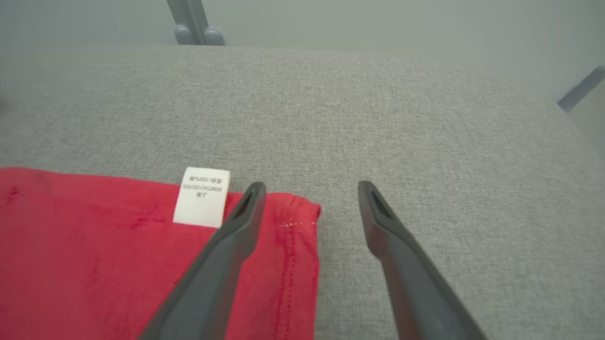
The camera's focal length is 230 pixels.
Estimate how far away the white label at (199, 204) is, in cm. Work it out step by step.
True size ≈ 3.2 cm
Edges: (196, 225), (207, 168)
Size in pixels = √((207 − 196)² + (225 − 168)²) = 58 px
Distance from the camera = focal length × true size / size in pixels = 230 × 3.2 / 58 = 12.7 cm
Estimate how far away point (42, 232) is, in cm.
12.5
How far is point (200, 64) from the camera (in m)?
0.229
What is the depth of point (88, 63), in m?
0.223
